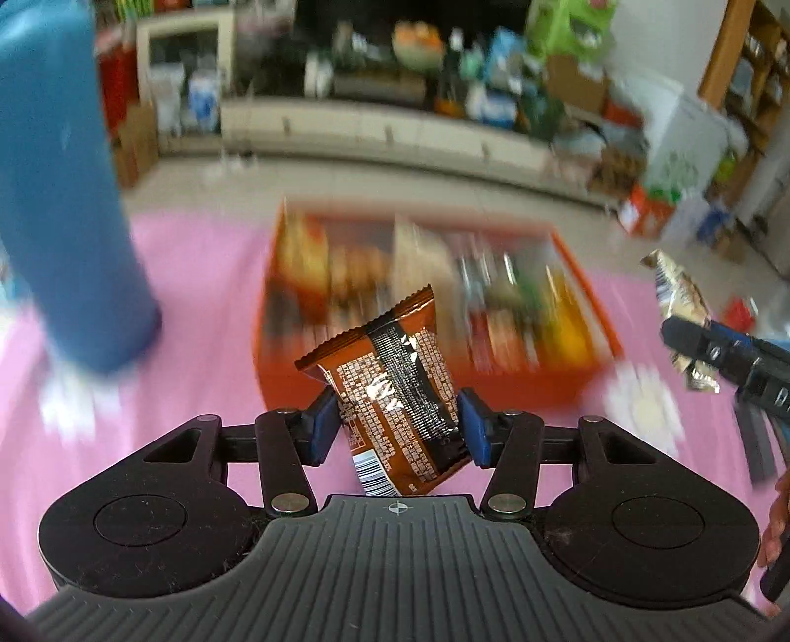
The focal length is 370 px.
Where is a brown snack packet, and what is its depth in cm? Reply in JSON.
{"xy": [385, 369], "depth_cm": 13.8}
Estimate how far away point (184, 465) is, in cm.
6.5
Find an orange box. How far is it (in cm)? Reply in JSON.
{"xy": [643, 215], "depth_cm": 149.8}
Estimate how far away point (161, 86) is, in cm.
107.0
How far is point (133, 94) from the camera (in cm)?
106.0
